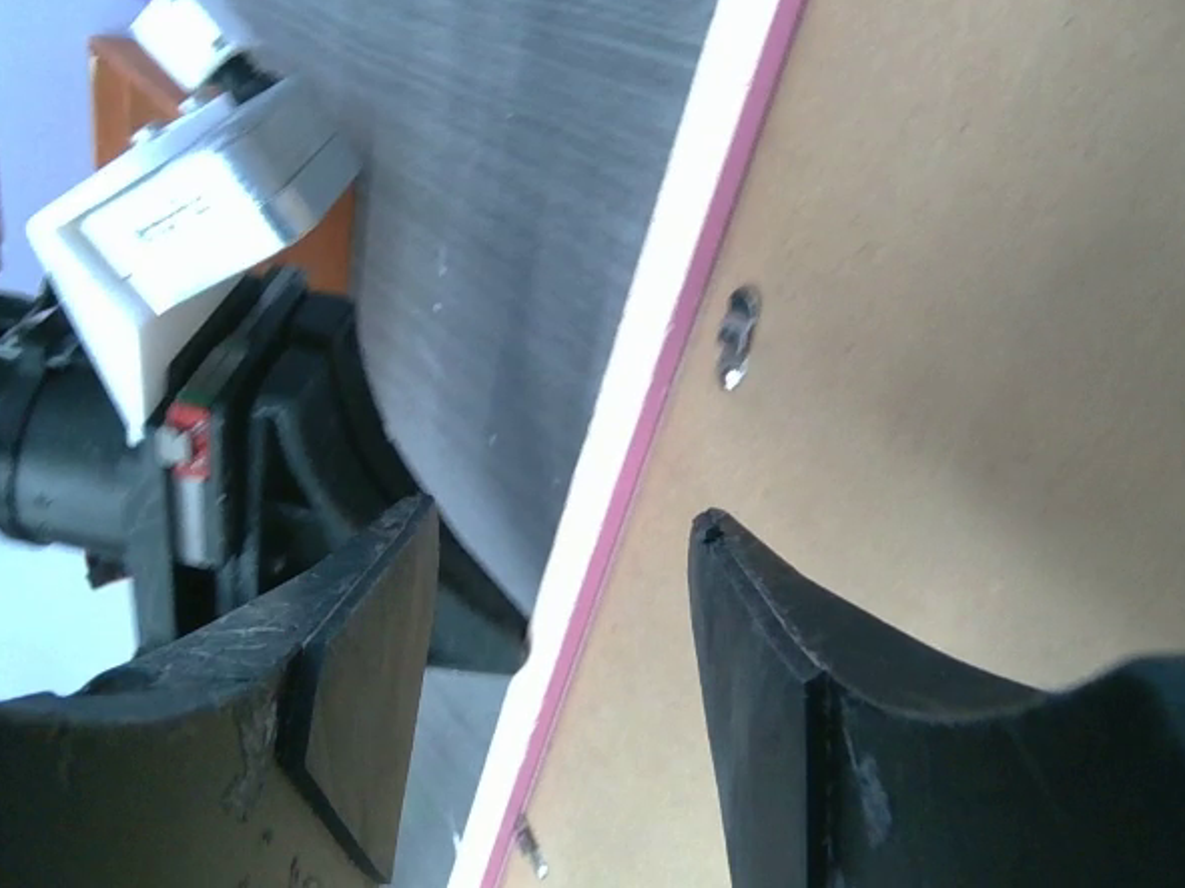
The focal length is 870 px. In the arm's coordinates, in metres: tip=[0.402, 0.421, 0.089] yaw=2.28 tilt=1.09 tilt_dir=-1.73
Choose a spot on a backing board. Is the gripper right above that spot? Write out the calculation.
Backing board: at (1101, 327)
Going straight down, the gripper lands at: (815, 472)
Gap right in the image ≈ 0.058 m
Gap up in the image ≈ 0.033 m
Image right, in the arm's axes = (cos(yaw), sin(yaw)) = (cos(2.28), sin(2.28)) = (-0.651, 0.759)
Image up, in the arm's axes = (-sin(yaw), cos(yaw)) = (-0.759, -0.651)
Move = gap right × image right + gap up × image up = 0.058 × (-0.651, 0.759) + 0.033 × (-0.759, -0.651) = (-0.063, 0.023) m
Target = tip + move = (0.402, 0.421) + (-0.063, 0.023) = (0.339, 0.444) m
Distance to move = √((-0.063)² + 0.023²) = 0.067 m
Lined up (within 0.02 m)? 0.067 ≥ 0.02, so no
